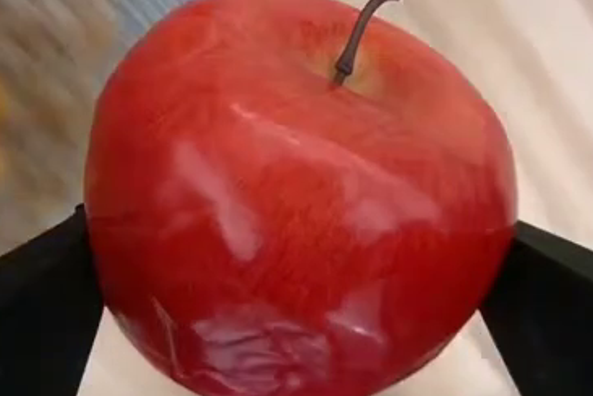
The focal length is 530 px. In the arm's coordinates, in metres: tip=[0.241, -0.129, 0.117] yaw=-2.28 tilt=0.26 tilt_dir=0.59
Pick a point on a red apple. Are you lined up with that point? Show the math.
Red apple: at (297, 187)
Spot straight below the gripper: (295, 223)
Offset right in the picture ~ 0.005 m
Offset up in the picture ~ 0.020 m
Picture right, in the arm's axes = (cos(yaw), sin(yaw)) = (cos(-2.28), sin(-2.28)) = (-0.651, -0.759)
Picture up, in the arm's axes = (-sin(yaw), cos(yaw)) = (0.759, -0.651)
Move = offset right * picture right + offset up * picture up = 0.005 * (-0.651, -0.759) + 0.020 * (0.759, -0.651) = (0.012, -0.017) m
Goal = tip + move = (0.241, -0.129) + (0.012, -0.017) = (0.253, -0.146) m
Distance to move = sqrt(0.012**2 + (-0.017)**2) = 0.021 m
Lined up (within 0.02 m)? 0.021 >= 0.02, so no
